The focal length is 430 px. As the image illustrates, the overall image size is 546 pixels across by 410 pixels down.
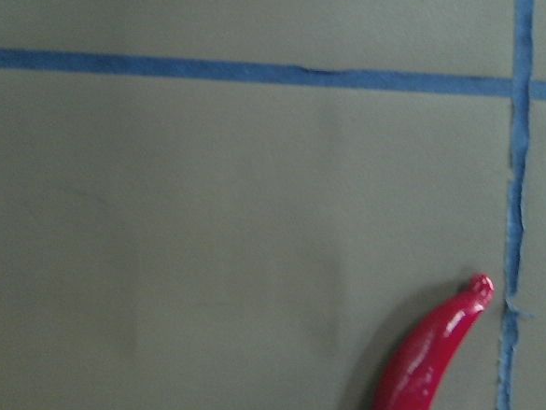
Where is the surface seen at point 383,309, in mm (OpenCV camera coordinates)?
(53, 50, 208)

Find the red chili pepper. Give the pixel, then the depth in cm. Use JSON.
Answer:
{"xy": [424, 368], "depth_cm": 19.7}

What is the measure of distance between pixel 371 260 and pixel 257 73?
10.6 centimetres

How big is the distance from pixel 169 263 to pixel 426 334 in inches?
4.88

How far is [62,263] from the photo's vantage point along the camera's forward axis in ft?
0.67

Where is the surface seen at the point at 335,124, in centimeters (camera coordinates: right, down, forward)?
(3.0, -3.9, 21.2)

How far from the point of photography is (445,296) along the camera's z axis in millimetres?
209

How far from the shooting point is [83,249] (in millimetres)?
205

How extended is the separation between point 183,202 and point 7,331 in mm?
101

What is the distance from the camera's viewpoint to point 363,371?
0.21 metres

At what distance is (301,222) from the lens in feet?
0.69

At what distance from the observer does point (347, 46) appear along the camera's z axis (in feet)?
0.70

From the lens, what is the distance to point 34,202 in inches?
8.12

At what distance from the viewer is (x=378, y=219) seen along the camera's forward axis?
0.690 feet

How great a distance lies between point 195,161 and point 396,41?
0.12 m
